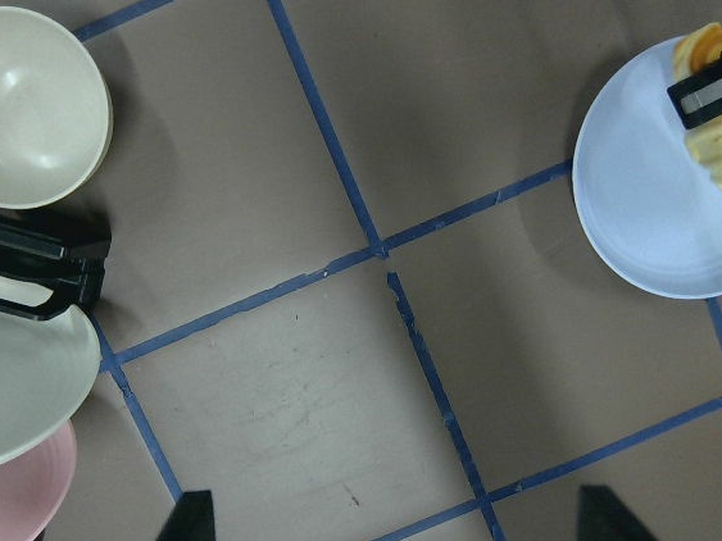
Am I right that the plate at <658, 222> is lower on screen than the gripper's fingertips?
No.

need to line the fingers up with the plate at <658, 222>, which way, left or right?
Going by the photo, right.

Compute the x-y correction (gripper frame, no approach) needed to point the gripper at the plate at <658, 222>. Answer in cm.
It's 24.0 cm right and 7.5 cm up.

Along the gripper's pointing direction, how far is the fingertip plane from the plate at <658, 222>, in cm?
33.6 cm ahead.

